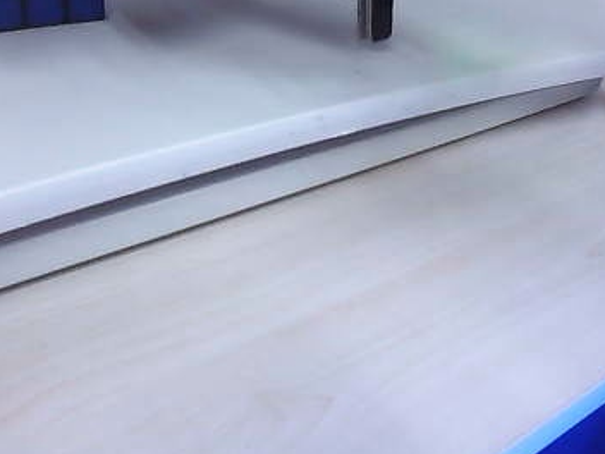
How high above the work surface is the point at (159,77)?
57 mm
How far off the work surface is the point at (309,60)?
58 mm
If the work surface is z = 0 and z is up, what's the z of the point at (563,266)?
0 mm
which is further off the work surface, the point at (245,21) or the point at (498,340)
the point at (245,21)
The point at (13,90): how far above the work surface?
56 mm
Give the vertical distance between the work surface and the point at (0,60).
56 mm
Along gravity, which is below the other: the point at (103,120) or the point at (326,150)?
the point at (326,150)
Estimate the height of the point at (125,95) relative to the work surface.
57 mm
